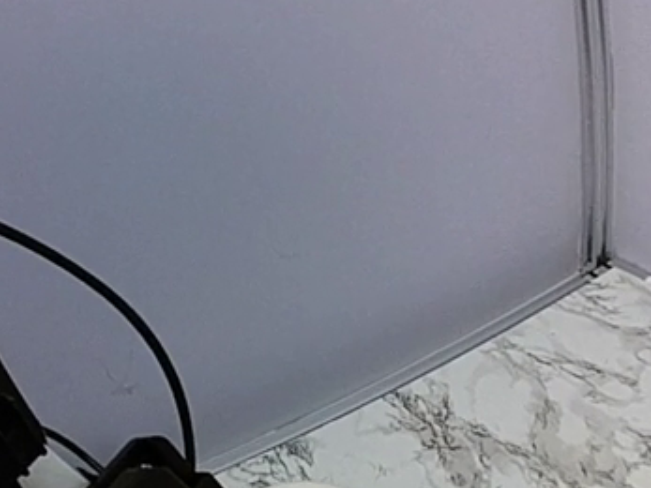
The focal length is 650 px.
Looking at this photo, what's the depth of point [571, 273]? Estimated at 0.853 m.
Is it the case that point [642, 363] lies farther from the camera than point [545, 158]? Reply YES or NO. NO.
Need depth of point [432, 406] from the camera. It's 0.629 m away.
